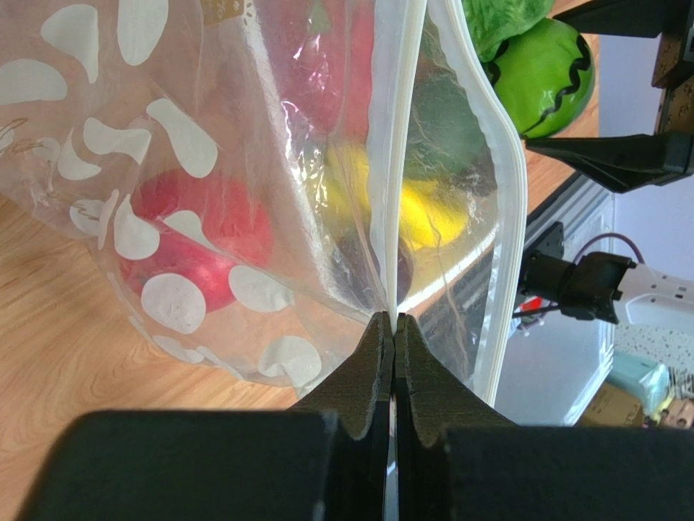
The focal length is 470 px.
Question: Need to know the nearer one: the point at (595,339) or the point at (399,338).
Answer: point at (399,338)

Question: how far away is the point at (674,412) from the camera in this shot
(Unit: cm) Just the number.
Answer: 339.4

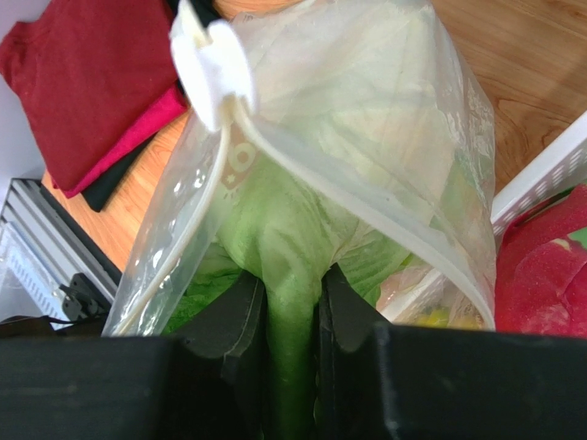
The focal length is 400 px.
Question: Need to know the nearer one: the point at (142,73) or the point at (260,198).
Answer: point at (260,198)

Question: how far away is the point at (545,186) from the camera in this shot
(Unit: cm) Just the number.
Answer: 22.1

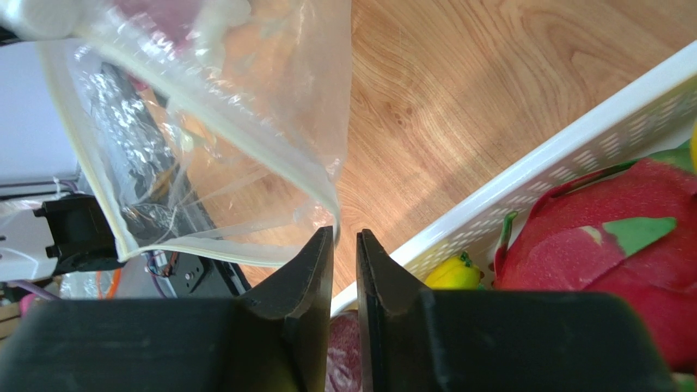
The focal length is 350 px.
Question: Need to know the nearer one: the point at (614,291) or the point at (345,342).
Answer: point at (614,291)

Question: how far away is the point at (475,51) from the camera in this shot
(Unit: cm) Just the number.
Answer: 23.7

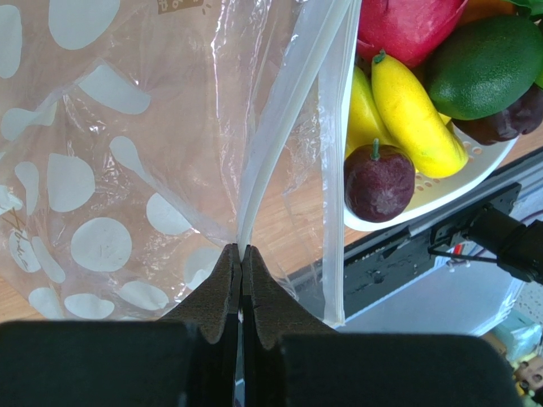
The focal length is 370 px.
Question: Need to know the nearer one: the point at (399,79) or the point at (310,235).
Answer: point at (399,79)

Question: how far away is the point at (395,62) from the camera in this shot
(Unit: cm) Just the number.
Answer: 25.5

